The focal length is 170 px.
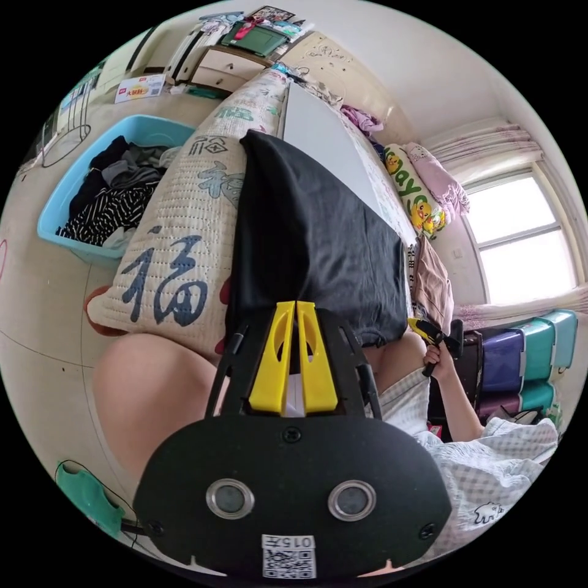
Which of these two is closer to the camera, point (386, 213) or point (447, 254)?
point (386, 213)

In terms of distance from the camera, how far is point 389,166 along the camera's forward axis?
4.105ft

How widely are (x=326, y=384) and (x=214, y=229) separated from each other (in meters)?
0.195

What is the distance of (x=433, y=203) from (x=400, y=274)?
1.203m

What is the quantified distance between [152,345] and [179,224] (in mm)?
134

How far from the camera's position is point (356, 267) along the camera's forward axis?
0.322m

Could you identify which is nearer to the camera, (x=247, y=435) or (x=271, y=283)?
(x=247, y=435)

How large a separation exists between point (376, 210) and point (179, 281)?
685mm

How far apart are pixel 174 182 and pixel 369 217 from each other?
0.440 meters

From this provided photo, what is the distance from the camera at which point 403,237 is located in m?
0.790

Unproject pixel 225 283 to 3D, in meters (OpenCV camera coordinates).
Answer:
(-0.076, -0.019, 0.177)

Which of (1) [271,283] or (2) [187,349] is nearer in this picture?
(2) [187,349]

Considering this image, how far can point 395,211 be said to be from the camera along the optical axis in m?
0.847

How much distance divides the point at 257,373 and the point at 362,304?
283 millimetres

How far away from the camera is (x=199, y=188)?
174mm

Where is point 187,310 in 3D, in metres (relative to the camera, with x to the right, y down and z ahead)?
(-0.110, 0.009, 0.153)

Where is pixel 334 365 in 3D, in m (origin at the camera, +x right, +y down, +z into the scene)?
(0.018, 0.030, 0.076)

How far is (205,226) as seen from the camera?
0.172 m

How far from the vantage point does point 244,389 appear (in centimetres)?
6.5

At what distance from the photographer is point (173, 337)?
0.147m

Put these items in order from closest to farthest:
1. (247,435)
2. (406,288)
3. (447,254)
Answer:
(247,435)
(406,288)
(447,254)

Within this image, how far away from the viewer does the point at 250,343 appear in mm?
87

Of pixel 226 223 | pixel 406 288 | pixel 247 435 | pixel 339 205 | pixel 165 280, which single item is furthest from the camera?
pixel 406 288
